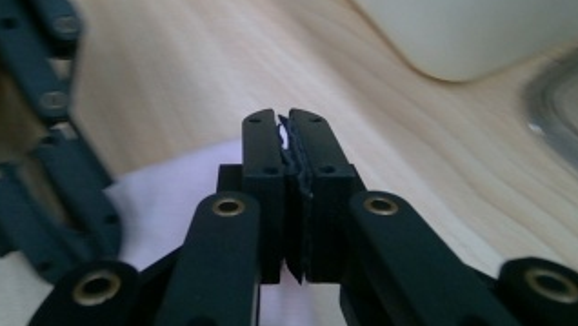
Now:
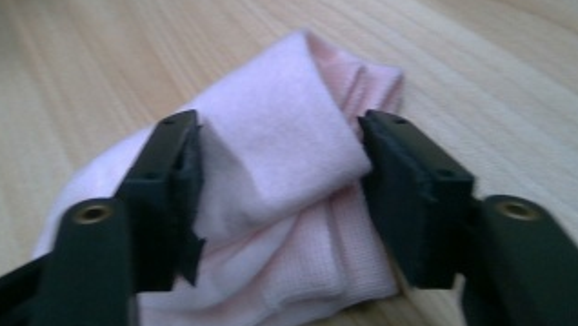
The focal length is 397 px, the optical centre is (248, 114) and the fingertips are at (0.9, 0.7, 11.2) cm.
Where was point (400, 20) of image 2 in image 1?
[345, 126]
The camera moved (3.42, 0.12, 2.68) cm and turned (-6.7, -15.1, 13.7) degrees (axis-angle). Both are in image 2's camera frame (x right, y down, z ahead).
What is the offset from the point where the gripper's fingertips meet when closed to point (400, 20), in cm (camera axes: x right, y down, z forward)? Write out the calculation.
Same point in image 1: (345, 126)
Lens distortion: small
With the camera's turn undone = (345, 126) rotated by (6.7, 15.1, -13.7) degrees = (461, 39)
Disparity in x = 461 - 400 = 61 px
Pixels from centre = 461 - 248 = 213 px
Depth = (focal length × move right - pixels from centre × move ahead) / disparity = (397 × 3.42 - 213 × 2.68) / 61 = (1357.74 - 570.84) / 61 = 786.9 / 61 = 12.9 cm
Right of the camera = (x - centre x) × depth / focal length = (400 - 248) × 12.9 / 397 = 4.9 cm
Down from the camera = (y - centre y) × depth / focal length = (20 - 114) × 12.9 / 397 = -3.1 cm
From the fingertips = (right, down, depth) - fingertips = (4.9, -3.1, 12.9) - (0.9, 0.7, 11.2) = (4.0, -3.8, 1.7) cm
Between the fingers? no
